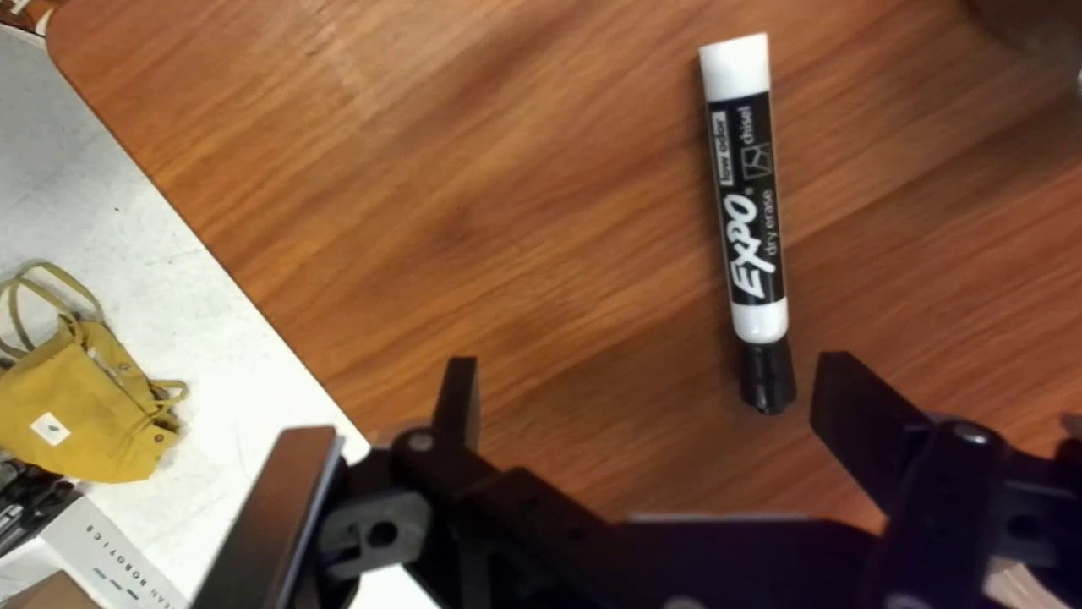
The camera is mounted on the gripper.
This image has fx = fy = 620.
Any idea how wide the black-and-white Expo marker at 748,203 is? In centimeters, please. Approx. 1.7 cm
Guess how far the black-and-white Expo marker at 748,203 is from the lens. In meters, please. Approx. 0.189 m
